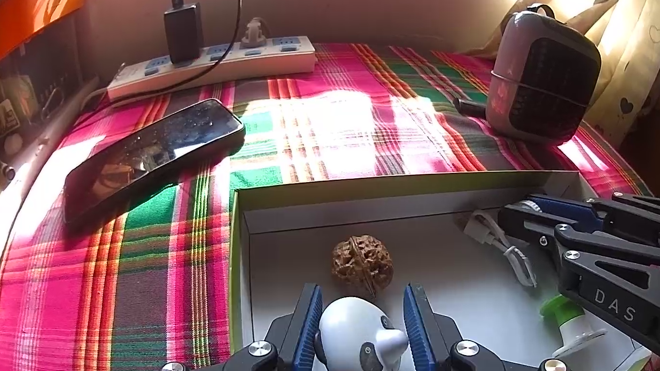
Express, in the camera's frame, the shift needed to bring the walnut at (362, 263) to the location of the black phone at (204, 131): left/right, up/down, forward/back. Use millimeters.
121 mm to the left, 86 mm up, 72 mm forward
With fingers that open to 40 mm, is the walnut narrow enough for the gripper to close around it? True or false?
True
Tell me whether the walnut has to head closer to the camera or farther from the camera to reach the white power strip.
Farther
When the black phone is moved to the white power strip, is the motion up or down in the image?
Up
